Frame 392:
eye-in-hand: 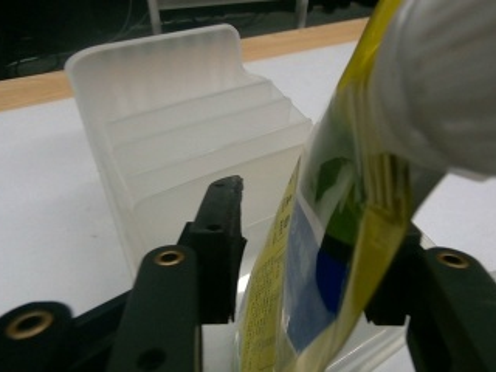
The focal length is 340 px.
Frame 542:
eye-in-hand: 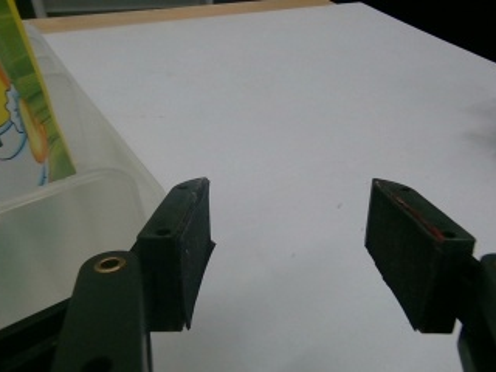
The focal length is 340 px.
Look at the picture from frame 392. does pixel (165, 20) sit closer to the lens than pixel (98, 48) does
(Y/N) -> N
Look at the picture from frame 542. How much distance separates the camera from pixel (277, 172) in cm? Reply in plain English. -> The photo places pixel (277, 172) at a depth of 24 centimeters.
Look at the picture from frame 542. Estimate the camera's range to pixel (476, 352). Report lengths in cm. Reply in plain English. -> Pixel (476, 352) is at a depth of 6 centimeters.
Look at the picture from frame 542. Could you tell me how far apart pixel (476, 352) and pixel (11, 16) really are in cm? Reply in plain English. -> The direct distance between pixel (476, 352) and pixel (11, 16) works out to 19 centimeters.
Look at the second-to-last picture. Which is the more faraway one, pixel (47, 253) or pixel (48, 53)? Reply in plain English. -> When pixel (47, 253) and pixel (48, 53) are compared by camera distance, the farther is pixel (48, 53).
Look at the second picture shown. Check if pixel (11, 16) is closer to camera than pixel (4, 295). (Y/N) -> N
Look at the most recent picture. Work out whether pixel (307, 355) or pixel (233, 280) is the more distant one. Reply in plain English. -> Between pixel (233, 280) and pixel (307, 355), the one that lies farther from the camera is pixel (233, 280).
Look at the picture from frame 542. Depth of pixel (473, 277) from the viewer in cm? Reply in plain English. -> Along the camera's viewing axis, pixel (473, 277) is 7 centimeters out.
